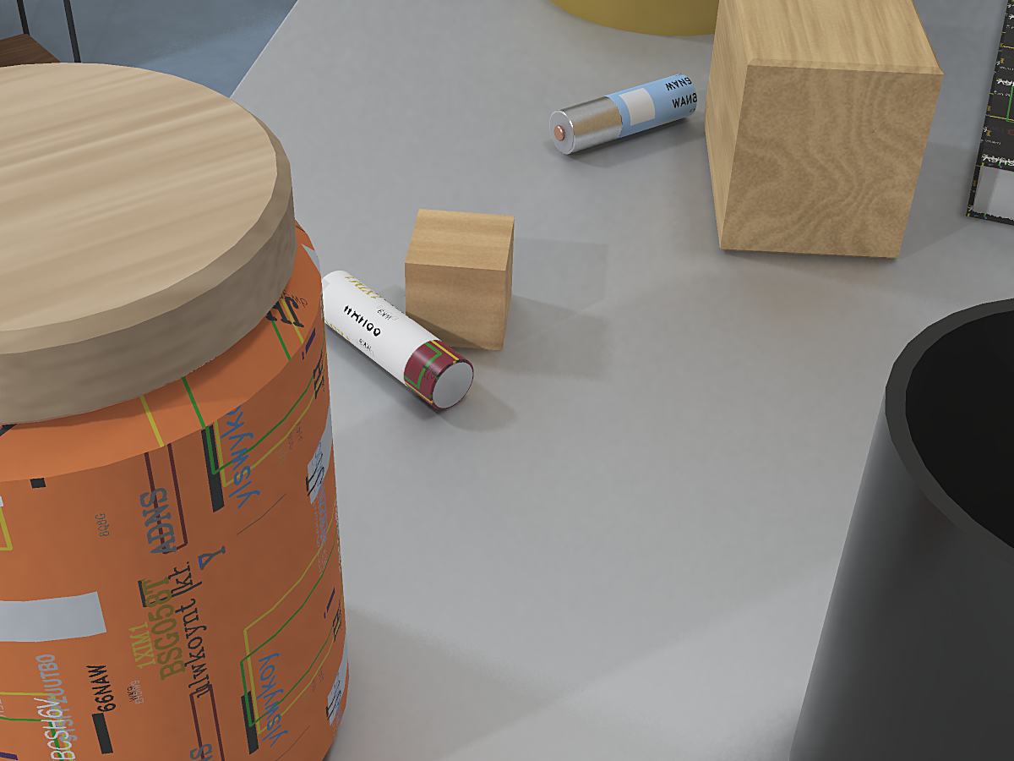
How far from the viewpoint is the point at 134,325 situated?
0.574ft

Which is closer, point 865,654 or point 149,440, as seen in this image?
point 149,440

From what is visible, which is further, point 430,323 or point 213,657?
point 430,323

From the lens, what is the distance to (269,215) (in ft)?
0.63

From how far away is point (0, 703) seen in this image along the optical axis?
0.21m

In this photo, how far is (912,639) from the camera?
0.20 metres

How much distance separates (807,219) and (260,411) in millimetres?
237

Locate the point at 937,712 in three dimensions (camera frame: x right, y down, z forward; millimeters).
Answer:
(64, 49, 205)

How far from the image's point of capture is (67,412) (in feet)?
0.58

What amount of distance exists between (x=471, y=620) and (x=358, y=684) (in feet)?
0.09

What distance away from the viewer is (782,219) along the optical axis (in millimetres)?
394

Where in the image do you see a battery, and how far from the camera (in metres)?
(395, 341), 0.345 metres

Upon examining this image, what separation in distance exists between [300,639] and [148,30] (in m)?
1.97

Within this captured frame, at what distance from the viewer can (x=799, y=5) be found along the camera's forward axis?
391 mm

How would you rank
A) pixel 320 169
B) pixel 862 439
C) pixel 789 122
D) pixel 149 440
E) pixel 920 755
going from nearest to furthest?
1. pixel 149 440
2. pixel 920 755
3. pixel 862 439
4. pixel 789 122
5. pixel 320 169

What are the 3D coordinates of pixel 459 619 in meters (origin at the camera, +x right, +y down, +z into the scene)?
(-0.010, 0.051, 0.293)

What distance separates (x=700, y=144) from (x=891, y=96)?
9.2 cm

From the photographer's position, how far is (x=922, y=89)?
0.37 meters
